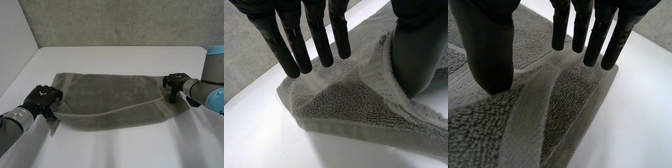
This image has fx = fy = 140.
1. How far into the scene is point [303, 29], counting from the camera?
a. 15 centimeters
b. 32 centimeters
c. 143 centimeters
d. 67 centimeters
d
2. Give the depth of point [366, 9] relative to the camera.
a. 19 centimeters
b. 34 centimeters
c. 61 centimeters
c
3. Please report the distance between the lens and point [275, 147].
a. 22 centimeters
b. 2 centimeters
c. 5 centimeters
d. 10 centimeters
a
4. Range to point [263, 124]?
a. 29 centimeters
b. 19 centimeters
a
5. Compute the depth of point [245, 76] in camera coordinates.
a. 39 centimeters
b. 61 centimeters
b
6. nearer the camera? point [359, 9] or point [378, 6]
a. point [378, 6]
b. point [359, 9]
a
